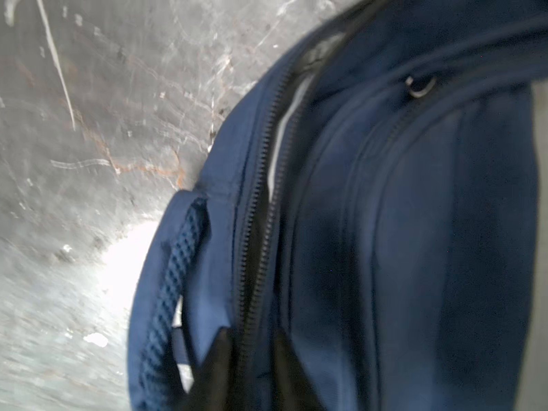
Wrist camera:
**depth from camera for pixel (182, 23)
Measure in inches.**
4.6

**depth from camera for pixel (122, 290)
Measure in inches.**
5.5

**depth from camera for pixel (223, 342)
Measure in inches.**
3.1

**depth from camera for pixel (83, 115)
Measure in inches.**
4.7

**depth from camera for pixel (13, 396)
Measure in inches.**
5.7

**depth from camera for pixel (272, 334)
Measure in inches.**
3.5

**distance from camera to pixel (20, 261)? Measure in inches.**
5.1

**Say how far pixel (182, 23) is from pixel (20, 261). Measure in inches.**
6.5

